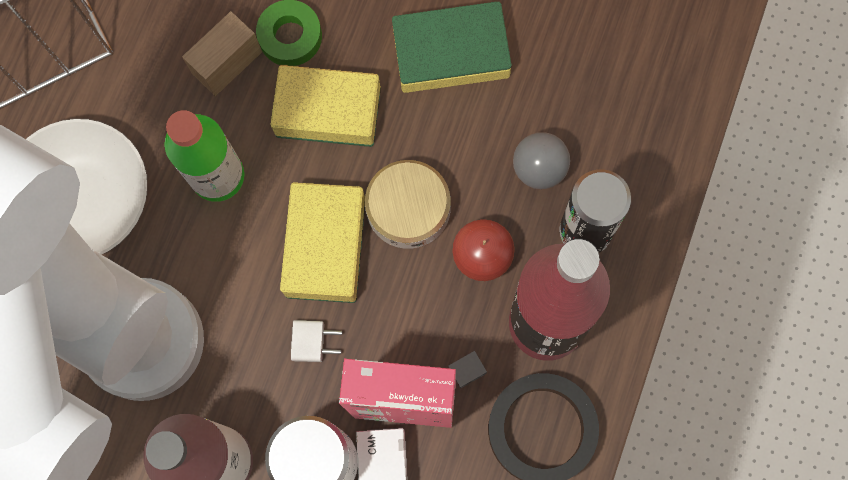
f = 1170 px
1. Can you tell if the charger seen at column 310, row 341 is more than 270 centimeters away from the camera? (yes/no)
no
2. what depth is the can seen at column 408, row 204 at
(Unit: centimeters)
roughly 115.7 centimeters
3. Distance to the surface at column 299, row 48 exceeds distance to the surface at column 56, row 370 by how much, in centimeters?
roughly 39.0 centimeters
